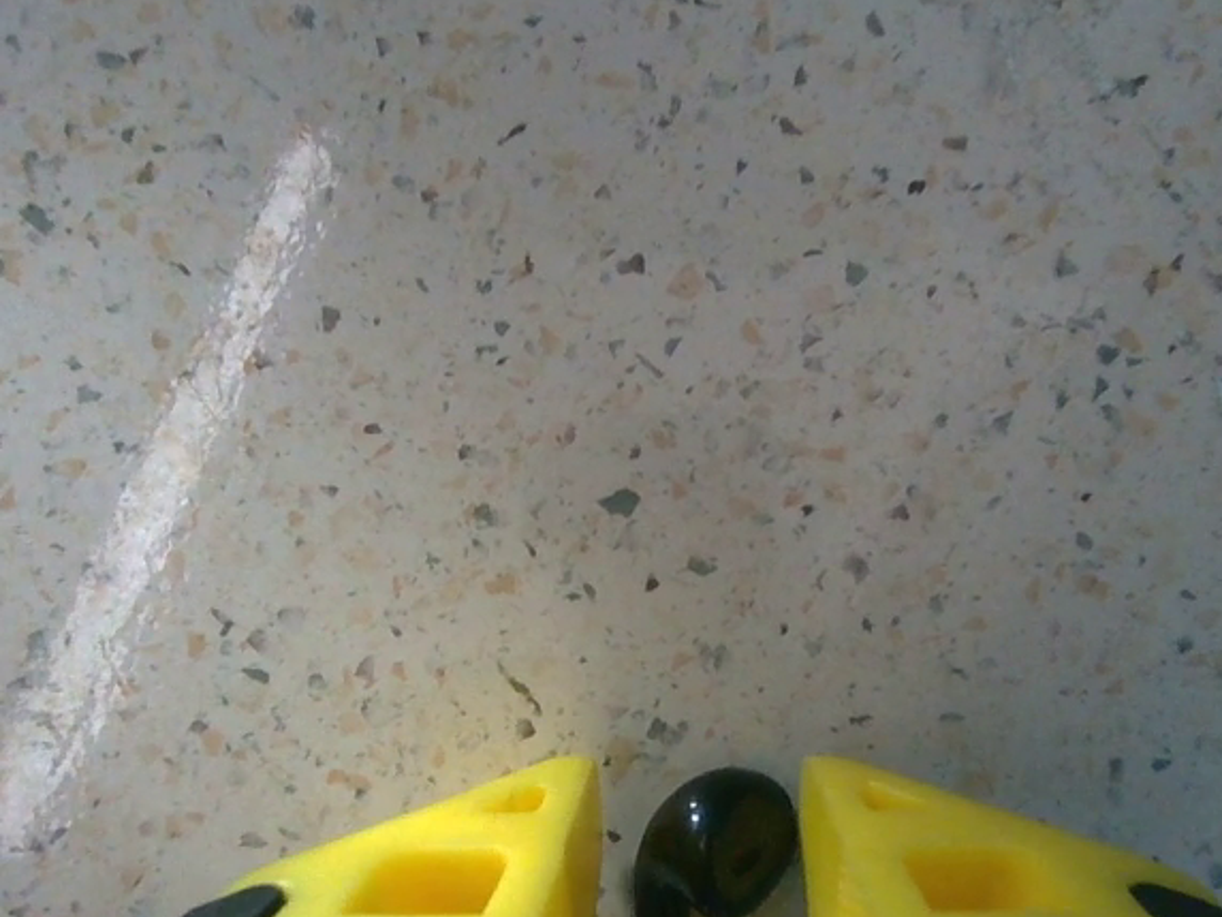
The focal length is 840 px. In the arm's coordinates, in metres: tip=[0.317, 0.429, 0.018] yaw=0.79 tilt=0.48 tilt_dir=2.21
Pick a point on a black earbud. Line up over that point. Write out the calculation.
Black earbud: pixel (718, 838)
Spot straight below the gripper: (699, 798)
Gap right in the image ~ 0.001 m
Gap up in the image ~ -0.003 m
Image right, in the arm's axes = (cos(yaw), sin(yaw)) = (cos(0.79), sin(0.79)) = (0.704, 0.710)
Image up, in the arm's axes = (-sin(yaw), cos(yaw)) = (-0.710, 0.704)
Move = gap right * image right + gap up * image up = 0.001 * (0.704, 0.710) + (-0.003) * (-0.710, 0.704) = (0.003, -0.001) m
New position = tip + move = (0.317, 0.429) + (0.003, -0.001) = (0.320, 0.428) m
Length of the move = sqrt(0.003**2 + (-0.001)**2) = 0.003 m
Lined up before moving (within 0.02 m)? 0.003 < 0.02, so yes
